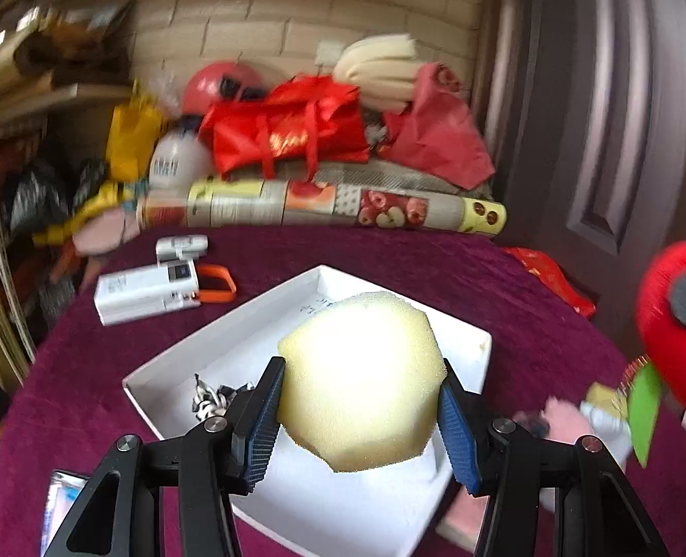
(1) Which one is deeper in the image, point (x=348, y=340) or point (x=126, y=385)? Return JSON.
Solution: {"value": "point (x=126, y=385)"}
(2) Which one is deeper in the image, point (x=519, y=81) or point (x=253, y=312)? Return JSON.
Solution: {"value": "point (x=519, y=81)"}
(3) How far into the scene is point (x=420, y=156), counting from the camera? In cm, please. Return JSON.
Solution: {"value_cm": 75}
